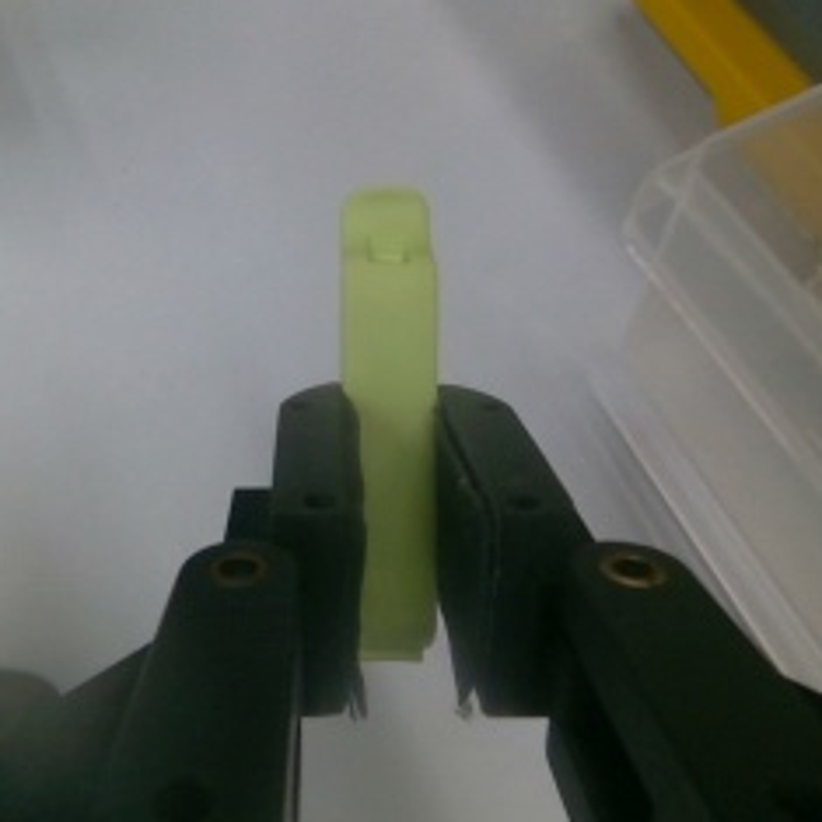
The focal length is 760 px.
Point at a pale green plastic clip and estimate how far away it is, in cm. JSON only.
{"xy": [390, 313], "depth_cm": 8.7}
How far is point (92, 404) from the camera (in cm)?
24.9
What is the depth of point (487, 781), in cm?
19.1
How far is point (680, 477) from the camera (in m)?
0.21
